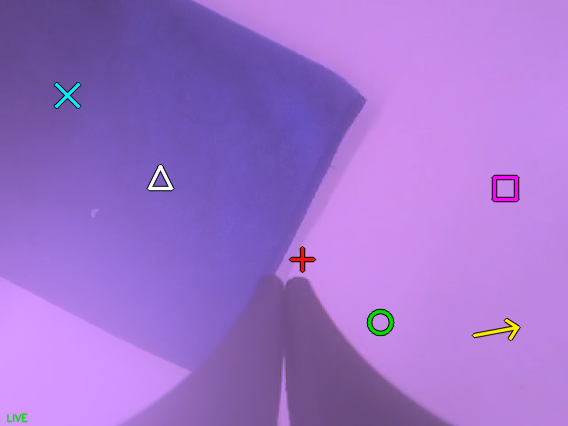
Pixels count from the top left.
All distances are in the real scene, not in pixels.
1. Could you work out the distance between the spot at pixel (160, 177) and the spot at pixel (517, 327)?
202 millimeters
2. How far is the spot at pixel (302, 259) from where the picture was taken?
237 millimeters
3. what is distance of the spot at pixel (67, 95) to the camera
237 millimeters
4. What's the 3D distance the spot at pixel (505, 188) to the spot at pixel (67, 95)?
239 millimeters
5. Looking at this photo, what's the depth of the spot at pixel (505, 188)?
234 millimeters
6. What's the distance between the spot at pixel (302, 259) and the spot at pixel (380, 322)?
53 millimeters
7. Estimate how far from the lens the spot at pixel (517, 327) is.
229 millimeters
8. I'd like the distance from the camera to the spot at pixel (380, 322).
233 millimeters
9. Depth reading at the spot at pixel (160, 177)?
232 millimeters
